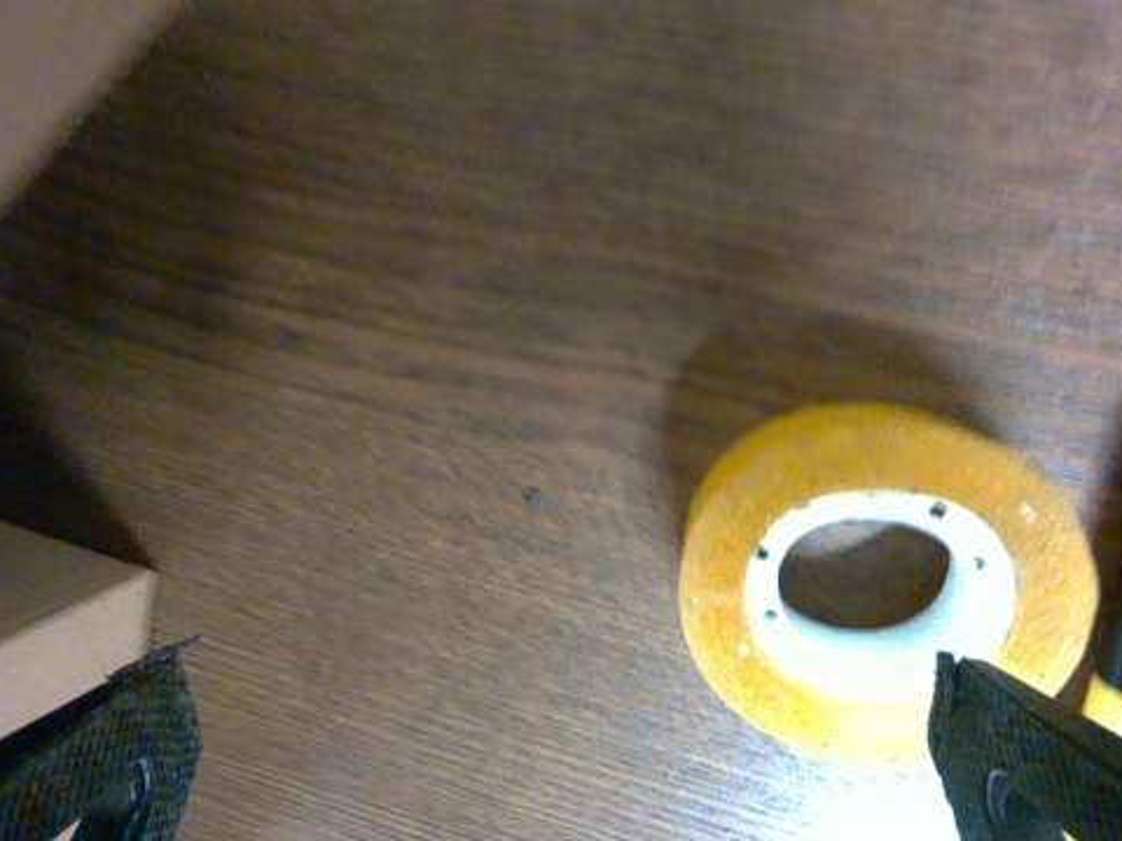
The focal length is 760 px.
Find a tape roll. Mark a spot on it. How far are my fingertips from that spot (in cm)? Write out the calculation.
Where the fingertips would meet: pixel (568, 696), depth: about 9.5 cm
Tape roll: pixel (845, 463), depth: about 11.2 cm
Forward = object depth - fingertip depth = 11.2 - 9.5 = 1.7 cm
Right of the fingertips: about 4.1 cm
Down from the fingertips: about -2.8 cm
Distance = sqrt(forward^2 + right^2 + down^2) = sqrt(1.7^2 + 4.1^2 + (-2.8)^2) = 5.2 cm
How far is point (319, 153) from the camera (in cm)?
13.5
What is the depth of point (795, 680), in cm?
12.0
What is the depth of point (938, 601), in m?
0.125
